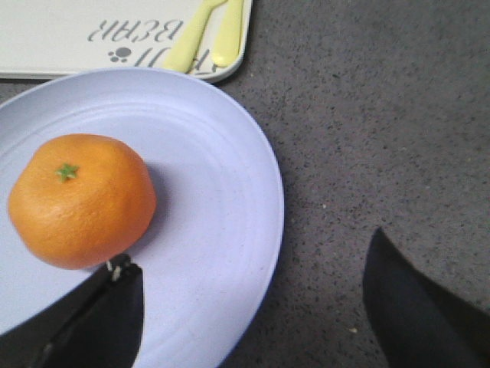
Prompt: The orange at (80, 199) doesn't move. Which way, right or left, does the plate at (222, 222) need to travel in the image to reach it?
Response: left

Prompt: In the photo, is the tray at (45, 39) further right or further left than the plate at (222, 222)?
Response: left

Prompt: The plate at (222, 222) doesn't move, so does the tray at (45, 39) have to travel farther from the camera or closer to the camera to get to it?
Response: closer

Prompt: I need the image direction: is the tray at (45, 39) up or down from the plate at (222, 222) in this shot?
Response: up

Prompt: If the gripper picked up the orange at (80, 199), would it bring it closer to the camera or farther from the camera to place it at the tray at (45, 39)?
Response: farther

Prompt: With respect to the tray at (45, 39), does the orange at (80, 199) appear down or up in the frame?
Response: down

